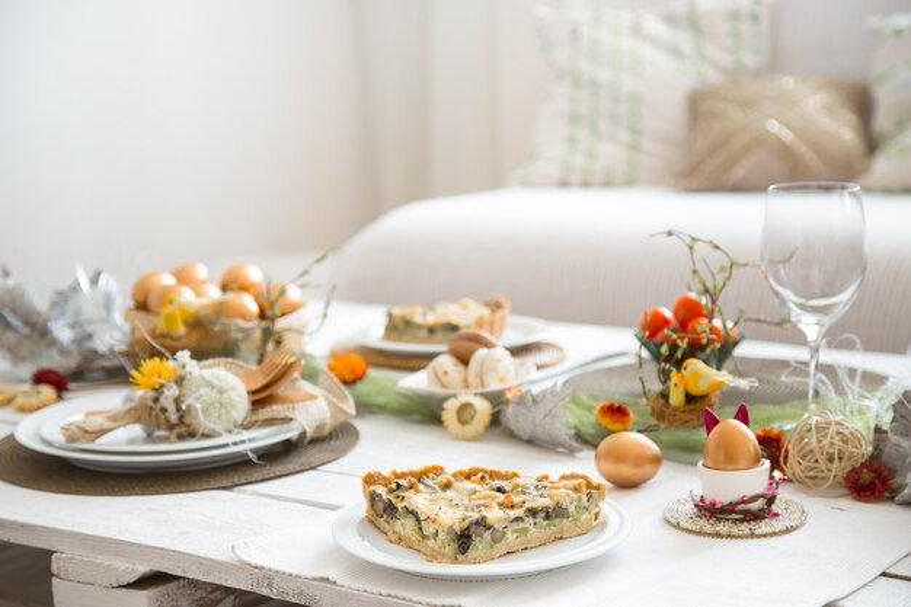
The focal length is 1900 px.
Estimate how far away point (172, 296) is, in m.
2.00
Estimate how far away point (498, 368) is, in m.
1.80
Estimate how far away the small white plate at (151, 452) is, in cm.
166.6
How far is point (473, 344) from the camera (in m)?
1.86
